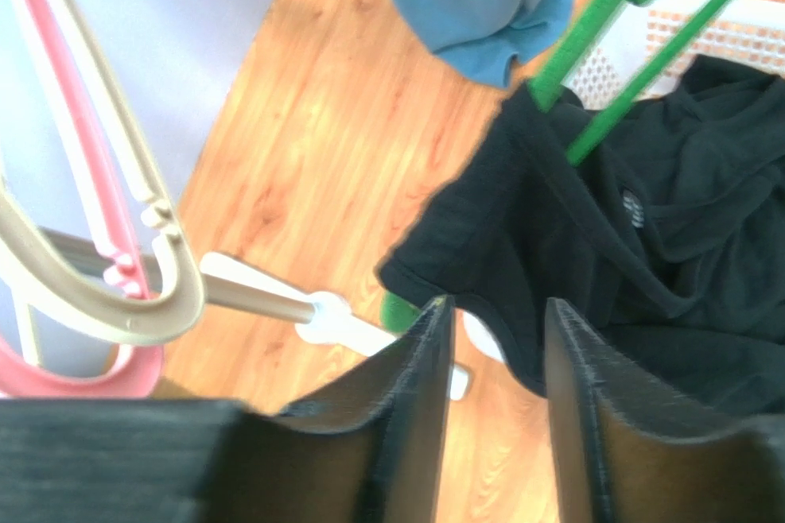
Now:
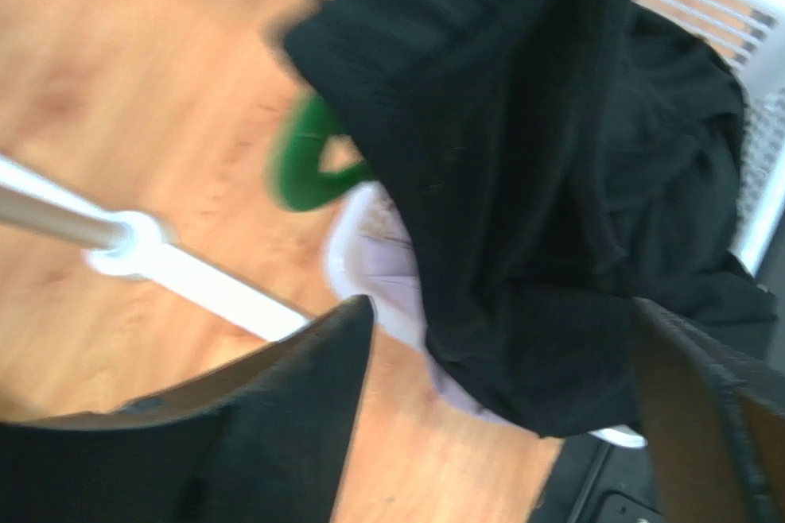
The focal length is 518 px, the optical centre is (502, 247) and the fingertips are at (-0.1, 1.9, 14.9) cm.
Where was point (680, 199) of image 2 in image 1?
[760, 235]
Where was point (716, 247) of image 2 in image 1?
out of view
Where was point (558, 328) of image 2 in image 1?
[654, 363]
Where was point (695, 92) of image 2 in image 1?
[768, 135]
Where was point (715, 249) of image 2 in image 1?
out of view
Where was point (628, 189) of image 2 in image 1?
[705, 234]
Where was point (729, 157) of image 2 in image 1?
out of view
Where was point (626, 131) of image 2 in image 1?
[700, 184]
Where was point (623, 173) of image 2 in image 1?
[699, 222]
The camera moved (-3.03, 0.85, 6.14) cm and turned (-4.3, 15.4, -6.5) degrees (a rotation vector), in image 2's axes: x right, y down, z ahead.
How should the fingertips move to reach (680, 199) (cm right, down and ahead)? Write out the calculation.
Same point in image 1: (760, 235)
Lens distortion: small
Corrected for the turn = (760, 235) rotated by (4.3, -15.4, 6.5) degrees = (606, 218)
Shift in x = 606 − 680 = -74 px
Pixels from centre = 606 − 502 = 104 px
Depth = (focal length × move right − pixels from centre × move ahead) ÷ shift = (518 × (-3.03) − 104 × 6.14) ÷ (-74) = (-1569.54 − 638.56) ÷ (-74) = -2208.1 ÷ (-74) = 29.8 cm
Right of the camera = (x − centre x) × depth ÷ focal length = (680 − 502) × 29.8 ÷ 518 = 10.2 cm
Down from the camera = (y − centre y) × depth ÷ focal length = (199 − 247) × 29.8 ÷ 518 = -2.8 cm
Offset = (right, down, depth) − fingertips = (10.2, -2.8, 29.8) − (-0.1, 1.9, 14.9) = (10.3, -4.7, 14.9) cm
Between the fingers? no
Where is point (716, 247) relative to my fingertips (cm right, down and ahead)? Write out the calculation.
Same point in image 1: out of view, so can't triangulate
Estimated depth ≈ 32.4 cm
Right of the camera = (x − centre x) × depth ÷ focal length = (716 − 502) × 32.4 ÷ 518 = 13.4 cm
Down from the camera = (y − centre y) × depth ÷ focal length = (247 − 247) × 32.4 ÷ 518 = 0.0 cm
Offset = (right, down, depth) − fingertips = (13.4, 0.0, 32.4) − (-0.1, 1.9, 14.9) = (13.5, -1.9, 17.5) cm
Between the fingers? no
